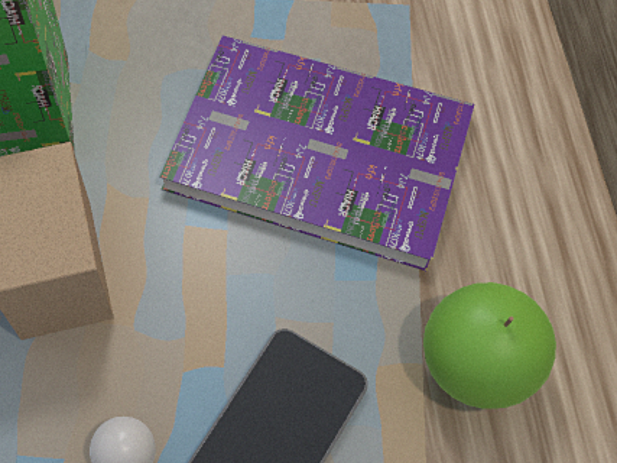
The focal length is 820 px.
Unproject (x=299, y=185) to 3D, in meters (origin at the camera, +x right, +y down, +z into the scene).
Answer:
(-0.006, -0.032, 0.580)

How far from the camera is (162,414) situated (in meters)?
0.52

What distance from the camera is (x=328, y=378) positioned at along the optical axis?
52.8 cm

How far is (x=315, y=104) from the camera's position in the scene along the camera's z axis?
0.61 meters

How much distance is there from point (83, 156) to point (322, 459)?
27.9 cm

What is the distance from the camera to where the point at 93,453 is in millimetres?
470

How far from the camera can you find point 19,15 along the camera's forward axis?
459mm

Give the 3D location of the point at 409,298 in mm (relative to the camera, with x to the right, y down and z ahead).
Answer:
(68, 46, 568)

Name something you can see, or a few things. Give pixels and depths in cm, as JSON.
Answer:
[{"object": "book", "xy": [321, 151], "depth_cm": 59.4}, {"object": "box", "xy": [41, 242], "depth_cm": 47.4}, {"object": "phone", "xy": [263, 452], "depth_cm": 50.2}]

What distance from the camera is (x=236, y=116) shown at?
1.976 ft

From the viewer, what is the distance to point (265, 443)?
505mm

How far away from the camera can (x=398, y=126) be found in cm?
60.9
